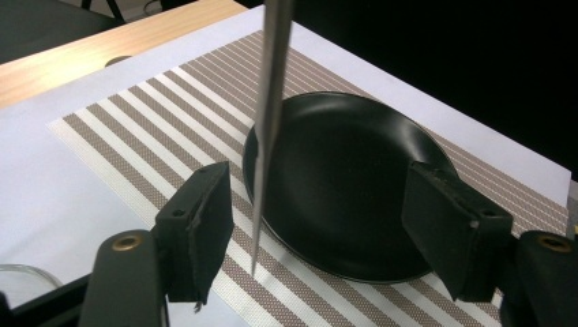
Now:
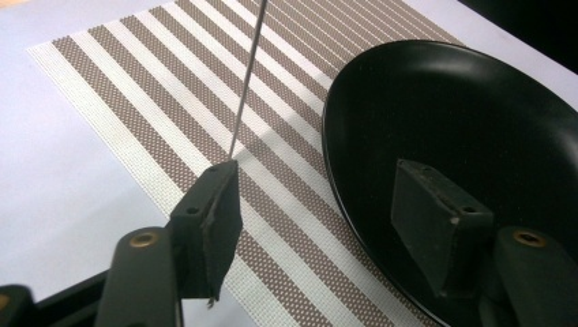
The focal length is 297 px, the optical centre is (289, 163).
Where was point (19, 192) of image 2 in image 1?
[52, 218]
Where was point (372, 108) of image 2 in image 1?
[287, 142]
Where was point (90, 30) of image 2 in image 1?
[88, 107]
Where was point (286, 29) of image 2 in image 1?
[228, 92]
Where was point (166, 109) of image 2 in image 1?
[145, 157]
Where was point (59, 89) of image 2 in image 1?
[71, 150]
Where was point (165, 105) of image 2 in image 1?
[144, 154]
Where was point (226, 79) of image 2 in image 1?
[186, 132]
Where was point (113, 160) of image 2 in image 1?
[112, 192]
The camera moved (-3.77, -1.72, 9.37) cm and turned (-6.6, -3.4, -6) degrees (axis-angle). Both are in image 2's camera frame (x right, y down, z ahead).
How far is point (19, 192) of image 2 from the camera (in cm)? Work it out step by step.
Match in image 1: (52, 218)
Lens distortion: small
With the camera's turn undone = (52, 218) rotated by (6.6, 3.4, 6) degrees = (79, 159)
Shift in x = 79 - 19 = 60 px
Pixels from centre = 79 - 289 = -210 px
Depth = (focal length · move right - pixels from centre · move ahead) / shift = (297 · (-3.77) - (-210) · 9.37) / 60 = (-1119.69 - (-1967.7)) / 60 = 848.01 / 60 = 14.1 cm
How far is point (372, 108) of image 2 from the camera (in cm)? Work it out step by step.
Match in image 1: (287, 142)
Lens distortion: small
With the camera's turn undone = (287, 142) rotated by (6.6, 3.4, 6) degrees = (309, 108)
Shift in x = 309 - 372 = -63 px
Pixels from centre = 309 - 289 = 20 px
Depth = (focal length · move right - pixels from centre · move ahead) / shift = (297 · (-3.77) - 20 · 9.37) / (-63) = (-1119.69 - 187.4) / (-63) = -1307.09 / (-63) = 20.7 cm
